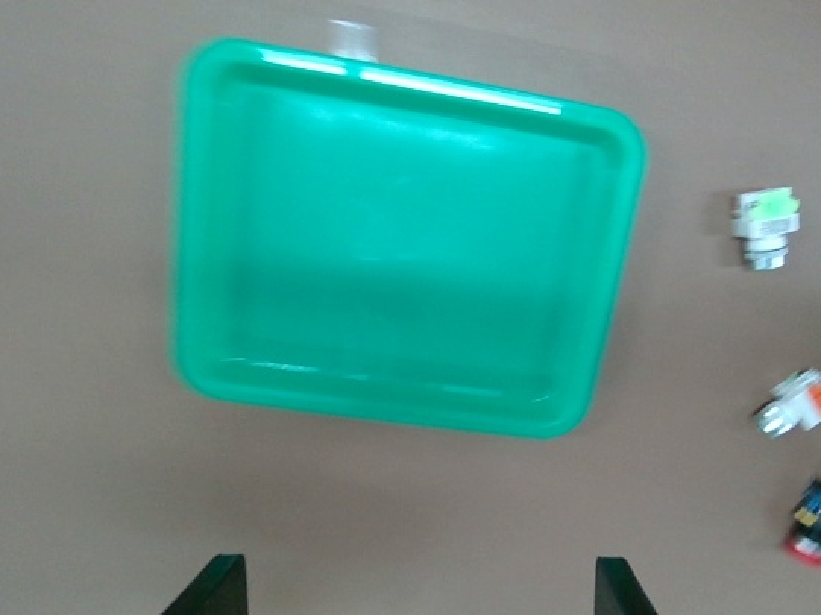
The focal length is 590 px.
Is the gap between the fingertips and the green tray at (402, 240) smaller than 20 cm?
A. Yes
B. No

B

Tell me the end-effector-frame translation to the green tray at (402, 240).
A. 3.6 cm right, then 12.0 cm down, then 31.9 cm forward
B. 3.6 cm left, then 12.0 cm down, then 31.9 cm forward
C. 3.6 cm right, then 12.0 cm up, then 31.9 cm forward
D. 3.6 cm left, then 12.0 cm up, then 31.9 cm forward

D

